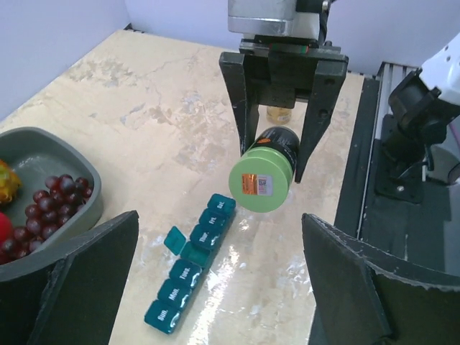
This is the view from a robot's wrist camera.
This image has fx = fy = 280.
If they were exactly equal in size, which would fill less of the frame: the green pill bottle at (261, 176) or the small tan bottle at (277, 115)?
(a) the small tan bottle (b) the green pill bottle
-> (a) the small tan bottle
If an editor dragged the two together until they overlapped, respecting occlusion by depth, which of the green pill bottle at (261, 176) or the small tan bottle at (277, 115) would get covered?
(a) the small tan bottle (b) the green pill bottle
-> (a) the small tan bottle
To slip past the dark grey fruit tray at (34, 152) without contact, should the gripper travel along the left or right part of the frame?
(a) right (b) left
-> (a) right
